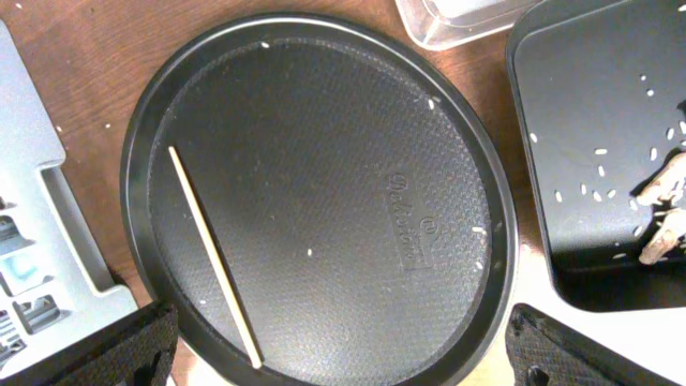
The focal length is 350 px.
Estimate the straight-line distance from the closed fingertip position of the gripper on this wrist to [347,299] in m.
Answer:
0.223

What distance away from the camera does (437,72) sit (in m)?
0.226

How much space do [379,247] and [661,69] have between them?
0.213m

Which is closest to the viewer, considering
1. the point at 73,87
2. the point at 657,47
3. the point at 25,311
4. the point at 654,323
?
the point at 657,47

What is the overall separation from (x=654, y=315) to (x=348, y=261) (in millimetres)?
220

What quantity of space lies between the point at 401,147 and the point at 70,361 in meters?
0.230

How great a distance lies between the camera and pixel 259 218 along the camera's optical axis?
12.55 inches

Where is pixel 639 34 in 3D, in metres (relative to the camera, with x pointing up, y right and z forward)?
(0.093, 0.176, 0.203)

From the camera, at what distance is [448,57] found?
240 millimetres

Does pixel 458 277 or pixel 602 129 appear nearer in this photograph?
pixel 602 129

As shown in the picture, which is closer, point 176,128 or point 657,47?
point 657,47

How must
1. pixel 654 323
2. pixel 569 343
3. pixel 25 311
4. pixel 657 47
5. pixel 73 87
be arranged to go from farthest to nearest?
1. pixel 73 87
2. pixel 25 311
3. pixel 654 323
4. pixel 657 47
5. pixel 569 343

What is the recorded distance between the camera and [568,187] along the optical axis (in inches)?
9.22

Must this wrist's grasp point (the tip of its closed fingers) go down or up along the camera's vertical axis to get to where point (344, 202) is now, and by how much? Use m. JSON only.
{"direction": "up", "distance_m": 0.026}

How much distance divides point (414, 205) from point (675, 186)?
0.161 m

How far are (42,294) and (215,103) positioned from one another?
24.6 centimetres

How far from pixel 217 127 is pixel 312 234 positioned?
128mm

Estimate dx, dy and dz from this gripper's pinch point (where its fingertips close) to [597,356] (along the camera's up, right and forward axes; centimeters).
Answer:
(0.4, 4.8, -3.1)

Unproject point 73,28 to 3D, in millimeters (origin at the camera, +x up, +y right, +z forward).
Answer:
(162, -264, 341)

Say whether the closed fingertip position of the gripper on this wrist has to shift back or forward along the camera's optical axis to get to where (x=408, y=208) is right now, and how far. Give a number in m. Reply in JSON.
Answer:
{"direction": "forward", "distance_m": 0.176}

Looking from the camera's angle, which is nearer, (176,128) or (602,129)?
(602,129)

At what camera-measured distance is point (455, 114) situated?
229 mm

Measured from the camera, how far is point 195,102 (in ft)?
1.017

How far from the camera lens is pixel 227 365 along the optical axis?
14.61 inches

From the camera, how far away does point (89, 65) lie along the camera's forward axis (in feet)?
1.134

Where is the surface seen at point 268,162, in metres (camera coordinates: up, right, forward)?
(0.026, -0.062, 0.301)

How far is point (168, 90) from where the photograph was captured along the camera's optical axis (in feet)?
1.013
